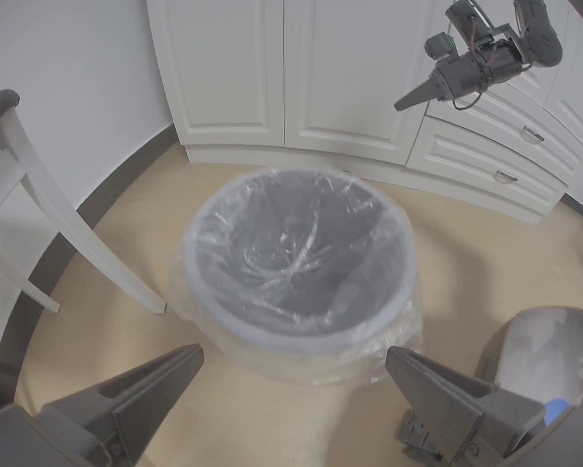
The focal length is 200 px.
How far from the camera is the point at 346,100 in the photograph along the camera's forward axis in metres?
0.50

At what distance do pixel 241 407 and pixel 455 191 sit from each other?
2.981ft

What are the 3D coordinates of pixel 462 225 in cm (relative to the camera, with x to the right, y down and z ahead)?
(57.3, -3.8, 55.7)

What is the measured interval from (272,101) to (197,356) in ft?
2.09

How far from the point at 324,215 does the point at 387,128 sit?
437 millimetres

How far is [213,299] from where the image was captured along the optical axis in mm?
146

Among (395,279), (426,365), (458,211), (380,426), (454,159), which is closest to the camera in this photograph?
(426,365)

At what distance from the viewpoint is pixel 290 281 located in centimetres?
28.6

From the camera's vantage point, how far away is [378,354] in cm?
13.7

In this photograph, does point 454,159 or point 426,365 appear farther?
point 454,159

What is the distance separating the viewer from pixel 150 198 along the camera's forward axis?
623 millimetres

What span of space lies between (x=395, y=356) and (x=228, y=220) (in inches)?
8.13

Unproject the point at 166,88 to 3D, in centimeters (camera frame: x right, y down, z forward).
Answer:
(-40.6, -48.4, 52.2)

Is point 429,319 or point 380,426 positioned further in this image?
point 429,319

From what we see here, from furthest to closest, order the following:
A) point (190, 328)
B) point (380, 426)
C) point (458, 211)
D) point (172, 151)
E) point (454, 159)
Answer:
point (172, 151) → point (458, 211) → point (454, 159) → point (190, 328) → point (380, 426)

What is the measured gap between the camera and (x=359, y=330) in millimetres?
130

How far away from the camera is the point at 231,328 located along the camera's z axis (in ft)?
0.43

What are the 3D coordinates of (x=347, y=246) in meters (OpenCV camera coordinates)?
(0.077, 0.017, 0.273)

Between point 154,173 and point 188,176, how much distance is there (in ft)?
0.62

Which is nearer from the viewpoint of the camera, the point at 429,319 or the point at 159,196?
the point at 429,319

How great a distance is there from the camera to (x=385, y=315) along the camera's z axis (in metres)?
0.14

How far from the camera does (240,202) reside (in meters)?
0.24

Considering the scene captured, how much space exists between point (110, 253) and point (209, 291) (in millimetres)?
223
